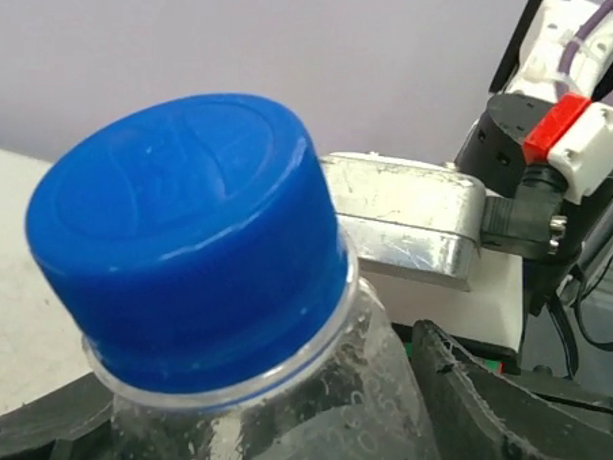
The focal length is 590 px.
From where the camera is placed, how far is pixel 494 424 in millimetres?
77

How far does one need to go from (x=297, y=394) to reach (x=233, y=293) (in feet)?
0.071

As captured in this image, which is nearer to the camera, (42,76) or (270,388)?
(270,388)

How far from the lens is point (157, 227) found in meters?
0.068

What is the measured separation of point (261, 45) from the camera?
69.4cm

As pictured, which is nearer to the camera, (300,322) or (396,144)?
(300,322)

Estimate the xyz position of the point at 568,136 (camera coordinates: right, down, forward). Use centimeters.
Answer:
(9.1, -3.2, 20.1)

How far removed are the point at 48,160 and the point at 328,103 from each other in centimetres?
40.1

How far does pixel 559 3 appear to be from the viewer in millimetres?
413

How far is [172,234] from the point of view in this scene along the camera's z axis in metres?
0.067

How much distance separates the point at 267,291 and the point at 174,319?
0.46 inches

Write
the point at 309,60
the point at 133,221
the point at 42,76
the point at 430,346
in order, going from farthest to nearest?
the point at 42,76, the point at 309,60, the point at 430,346, the point at 133,221

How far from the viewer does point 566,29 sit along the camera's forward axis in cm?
39.0

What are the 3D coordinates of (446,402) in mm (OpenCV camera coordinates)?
(25, 31, 102)

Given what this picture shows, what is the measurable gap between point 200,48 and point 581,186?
23.03 inches

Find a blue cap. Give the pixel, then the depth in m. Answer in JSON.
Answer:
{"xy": [182, 227], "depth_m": 0.067}

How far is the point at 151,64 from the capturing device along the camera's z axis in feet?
2.385

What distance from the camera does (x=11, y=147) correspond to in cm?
82.7
